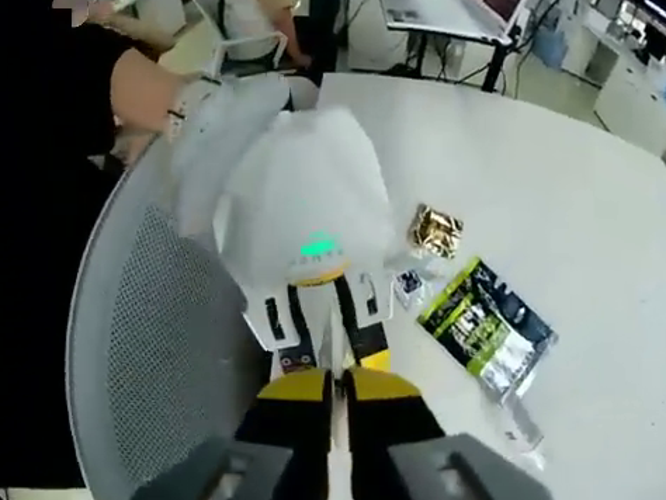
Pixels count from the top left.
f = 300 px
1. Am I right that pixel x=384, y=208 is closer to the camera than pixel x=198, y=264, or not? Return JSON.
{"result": true}
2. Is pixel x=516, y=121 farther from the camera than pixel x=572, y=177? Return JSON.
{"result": true}
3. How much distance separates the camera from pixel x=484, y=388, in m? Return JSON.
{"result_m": 0.261}
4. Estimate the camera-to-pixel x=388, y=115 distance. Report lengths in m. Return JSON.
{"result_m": 0.459}
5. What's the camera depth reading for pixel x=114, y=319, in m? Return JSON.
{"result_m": 0.175}
